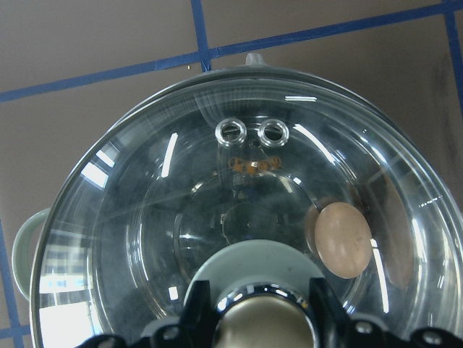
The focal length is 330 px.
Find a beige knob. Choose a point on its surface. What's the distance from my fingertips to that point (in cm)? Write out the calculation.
Where the fingertips would meet: at (258, 297), depth ≈ 16.0 cm
Beige knob: at (262, 322), depth ≈ 12.9 cm
Ahead = object depth - fingertip depth = 12.9 - 16.0 = -3.1 cm
Right of the fingertips ≈ -0.1 cm
Down from the fingertips ≈ -0.2 cm
Distance = √(ahead² + right² + down²) = √((-3.1)² + (-0.1)² + (-0.2)²) = 3.1 cm
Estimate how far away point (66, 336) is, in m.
0.196
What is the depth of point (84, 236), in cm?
20.8
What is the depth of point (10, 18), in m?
0.340
